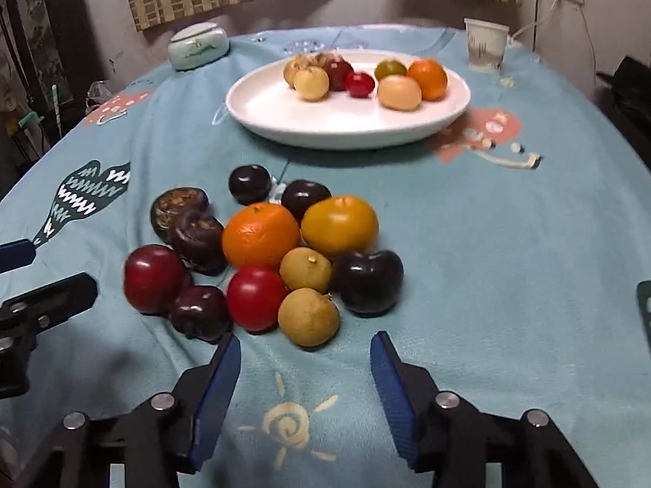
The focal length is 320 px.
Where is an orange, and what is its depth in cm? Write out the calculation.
Location: (263, 232)
Edge pixels: (222, 234), (300, 237)
Size in pixels = √((300 - 222)² + (237 - 234)²) = 78 px
Real size ≈ 4.4 cm
Distance = focal length × real size / size in pixels = 320 × 4.4 / 78 = 18.1 cm
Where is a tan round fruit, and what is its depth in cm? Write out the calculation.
Location: (309, 317)
Edge pixels: (286, 296), (329, 339)
Size in pixels = √((329 - 286)² + (339 - 296)²) = 61 px
Real size ≈ 2.8 cm
Distance = focal length × real size / size in pixels = 320 × 2.8 / 61 = 14.7 cm
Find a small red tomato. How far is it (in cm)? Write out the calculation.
Location: (257, 291)
Edge pixels: (243, 328), (265, 267)
Size in pixels = √((265 - 243)² + (328 - 267)²) = 65 px
Real size ≈ 3.2 cm
Distance = focal length × real size / size in pixels = 320 × 3.2 / 65 = 15.8 cm
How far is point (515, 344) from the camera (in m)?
0.13
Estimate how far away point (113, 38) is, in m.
1.12
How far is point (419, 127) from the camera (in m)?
0.21
